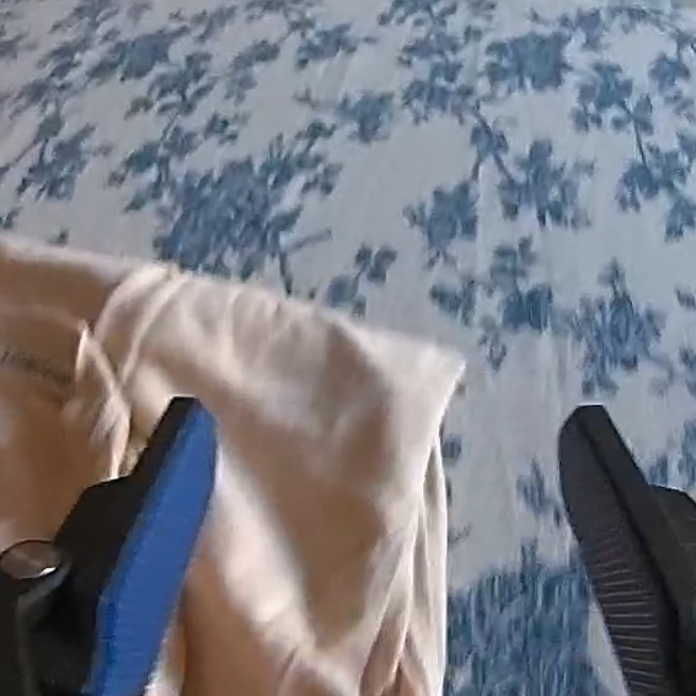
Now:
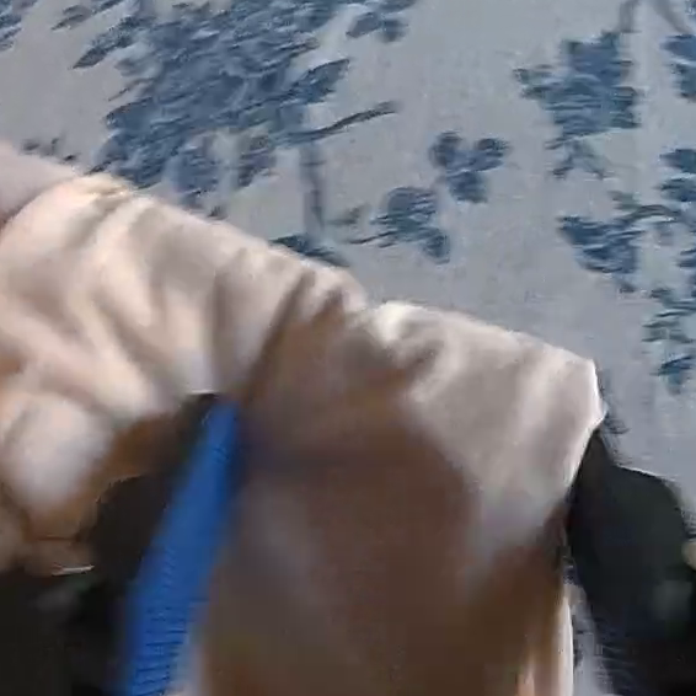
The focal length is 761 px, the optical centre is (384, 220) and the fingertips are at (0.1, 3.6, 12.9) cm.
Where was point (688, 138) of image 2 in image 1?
[507, 240]
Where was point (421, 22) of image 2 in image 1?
[345, 182]
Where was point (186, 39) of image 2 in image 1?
[197, 195]
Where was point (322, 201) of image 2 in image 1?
[293, 286]
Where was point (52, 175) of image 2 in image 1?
[137, 264]
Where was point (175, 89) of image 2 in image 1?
[194, 226]
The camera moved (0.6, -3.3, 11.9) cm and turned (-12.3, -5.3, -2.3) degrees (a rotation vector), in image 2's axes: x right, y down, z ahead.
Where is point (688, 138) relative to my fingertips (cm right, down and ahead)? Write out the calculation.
In image 1: (507, 240)
Lens distortion: too large to triangulate
Estimated depth ≈ 16.5 cm
Right of the camera ≈ 7.0 cm
Down from the camera ≈ -1.9 cm
From the fingertips = (right, down, depth) − fingertips = (7.0, -1.9, 16.5) − (0.1, 3.6, 12.9) = (6.9, -5.5, 3.6) cm
Would the fingertips close on that exact spot? no
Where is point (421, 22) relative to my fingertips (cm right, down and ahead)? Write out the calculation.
In image 1: (345, 182)
Lens distortion: small
With the camera's turn undone = (345, 182) rotated by (12.3, 5.3, 2.3) degrees = (421, 14)
Parallax in y = 14 − 22 = -8 px, too small to triangulate
Estimated depth ≈ 19.5 cm
Right of the camera = (x − centre x) × depth / focal length = (421 − 384) × 19.5 / 761 = 0.9 cm
Down from the camera = (y − centre y) × depth / focal length = (22 − 220) × 19.5 / 761 = -5.1 cm
From the fingertips = (right, down, depth) − fingertips = (0.9, -5.1, 19.5) − (0.1, 3.6, 12.9) = (0.8, -8.7, 6.6) cm
Would the fingertips close on that exact spot? no
